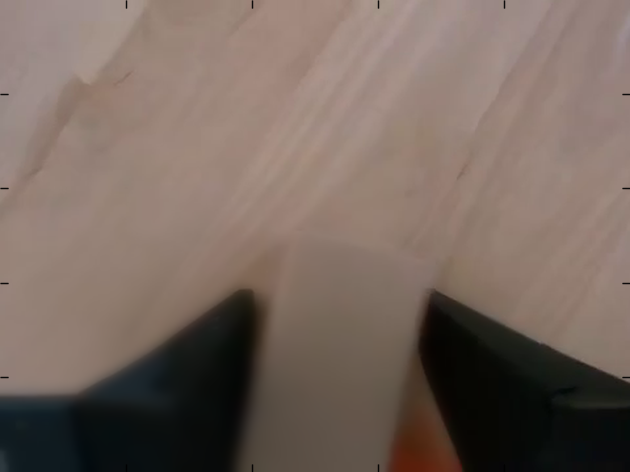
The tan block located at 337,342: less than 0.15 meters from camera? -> yes
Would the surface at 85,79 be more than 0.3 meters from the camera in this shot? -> no
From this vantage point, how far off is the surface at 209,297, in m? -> about 0.107 meters
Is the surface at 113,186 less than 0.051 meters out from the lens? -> no
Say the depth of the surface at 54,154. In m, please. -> about 0.107 meters
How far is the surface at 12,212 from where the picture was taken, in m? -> about 0.105 meters
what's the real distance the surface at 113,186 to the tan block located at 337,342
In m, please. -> about 0.069 meters
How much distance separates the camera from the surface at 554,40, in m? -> about 0.119 meters
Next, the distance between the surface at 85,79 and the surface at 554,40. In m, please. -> about 0.127 meters
